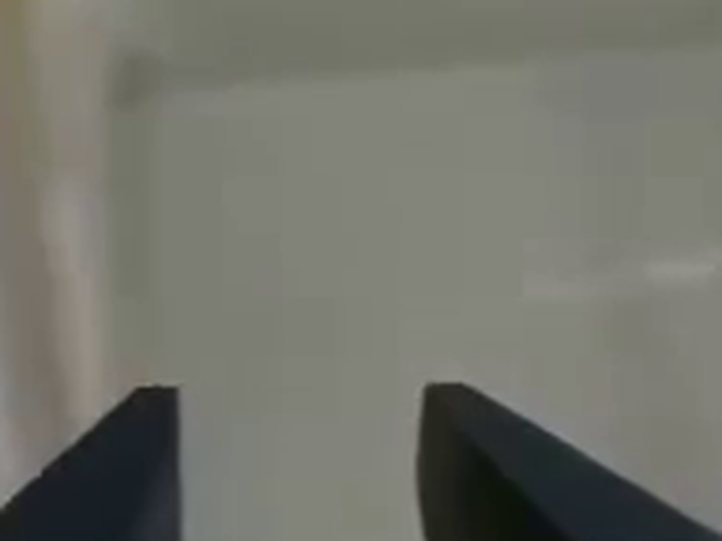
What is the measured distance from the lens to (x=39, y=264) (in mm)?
272

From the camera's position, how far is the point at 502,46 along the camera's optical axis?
0.899ft

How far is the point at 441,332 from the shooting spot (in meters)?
0.263

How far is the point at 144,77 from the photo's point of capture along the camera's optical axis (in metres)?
0.254

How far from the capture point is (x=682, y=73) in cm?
29.2

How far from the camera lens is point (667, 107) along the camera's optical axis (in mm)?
289

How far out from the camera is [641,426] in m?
0.271

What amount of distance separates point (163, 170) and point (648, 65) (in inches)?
4.55

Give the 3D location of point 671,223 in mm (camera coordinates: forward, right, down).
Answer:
(284, 68, -11)

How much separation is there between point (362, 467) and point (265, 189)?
61mm

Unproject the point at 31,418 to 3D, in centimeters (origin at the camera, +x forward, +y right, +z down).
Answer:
(26.4, -7.2, 3.2)

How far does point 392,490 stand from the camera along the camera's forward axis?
257 millimetres

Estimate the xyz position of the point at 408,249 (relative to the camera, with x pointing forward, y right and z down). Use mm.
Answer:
(264, 9, -4)

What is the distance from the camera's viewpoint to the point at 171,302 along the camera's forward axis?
24.9 centimetres

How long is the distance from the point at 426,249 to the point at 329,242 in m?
0.022
